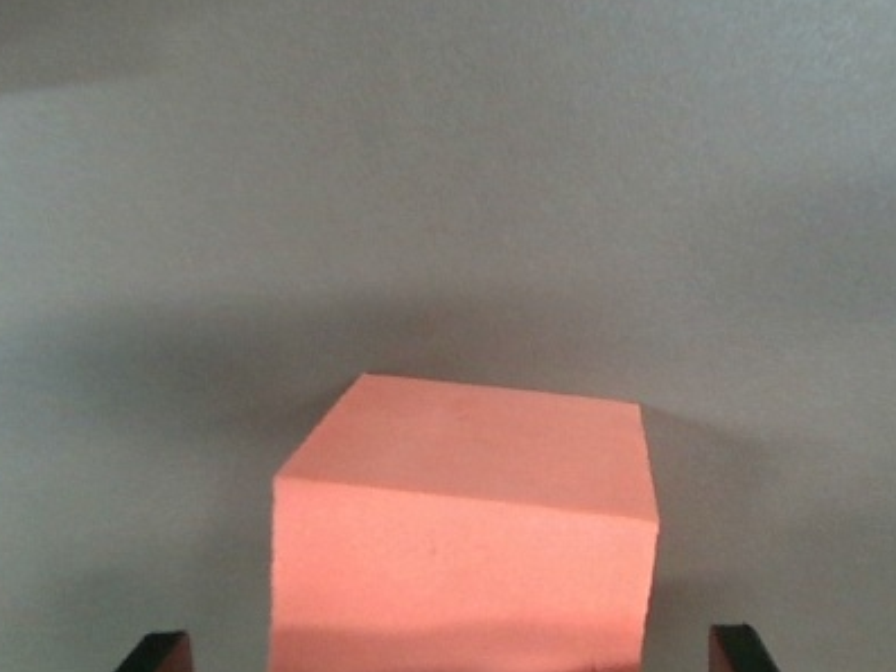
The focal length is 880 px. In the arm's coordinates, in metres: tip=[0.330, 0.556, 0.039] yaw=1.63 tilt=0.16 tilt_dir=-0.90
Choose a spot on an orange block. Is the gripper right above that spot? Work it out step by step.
Orange block: pixel (466, 600)
Where the gripper would land: (456, 639)
Gap right in the image ≈ 0.008 m
Gap up in the image ≈ 0.026 m
Image right, in the arm's axes = (cos(yaw), sin(yaw)) = (cos(1.63), sin(1.63)) = (-0.059, 0.998)
Image up, in the arm's axes = (-sin(yaw), cos(yaw)) = (-0.998, -0.059)
Move = gap right × image right + gap up × image up = 0.008 × (-0.059, 0.998) + 0.026 × (-0.998, -0.059) = (-0.026, 0.006) m
Goal = tip + move = (0.330, 0.556) + (-0.026, 0.006) = (0.304, 0.562) m
Distance to move = √((-0.026)² + 0.006²) = 0.027 m
Lined up (within 0.02 m)? 0.027 ≥ 0.02, so no
